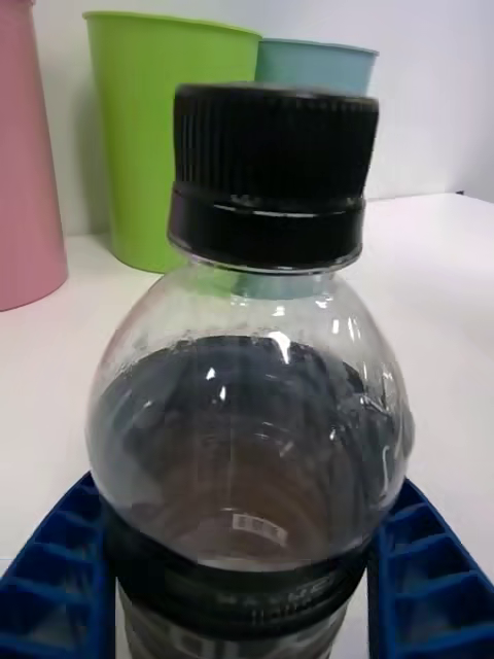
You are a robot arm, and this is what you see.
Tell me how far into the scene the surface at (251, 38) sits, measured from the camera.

35.3 cm.

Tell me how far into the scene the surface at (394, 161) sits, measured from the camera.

75.1 cm.

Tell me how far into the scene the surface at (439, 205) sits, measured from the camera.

78.8 cm.

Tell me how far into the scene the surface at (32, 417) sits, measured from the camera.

24.1 cm.

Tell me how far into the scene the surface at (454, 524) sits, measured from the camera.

20.0 cm.

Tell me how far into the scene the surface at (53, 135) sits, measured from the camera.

44.6 cm.

